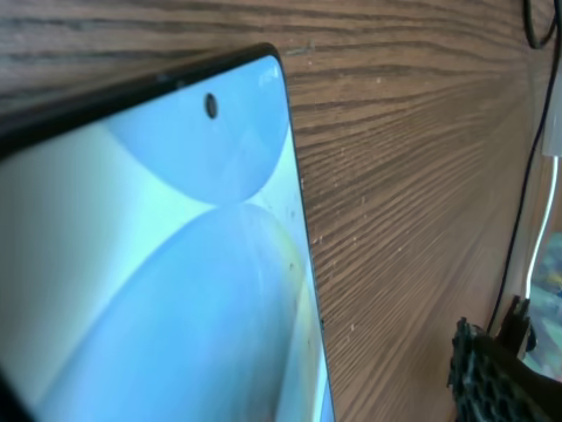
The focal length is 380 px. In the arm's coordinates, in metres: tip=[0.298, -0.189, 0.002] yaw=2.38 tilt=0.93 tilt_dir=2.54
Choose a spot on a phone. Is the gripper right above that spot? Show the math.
Phone: pixel (139, 318)
Spot straight below the gripper: (295, 328)
Gap right in the image: about -0.042 m
Gap up in the image: about 0.028 m
Image right, in the arm's axes = (cos(yaw), sin(yaw)) = (cos(2.38), sin(2.38)) = (-0.724, 0.690)
Image up, in the arm's axes = (-sin(yaw), cos(yaw)) = (-0.690, -0.724)
Move = gap right * image right + gap up * image up = -0.042 * (-0.724, 0.690) + 0.028 * (-0.690, -0.724) = (0.011, -0.049) m
Goal = tip + move = (0.298, -0.189) + (0.011, -0.049) = (0.309, -0.238) m
Distance to move = sqrt(0.011^2 + (-0.049)^2) = 0.050 m
Lined up (within 0.02 m)? 0.050 >= 0.02, so no
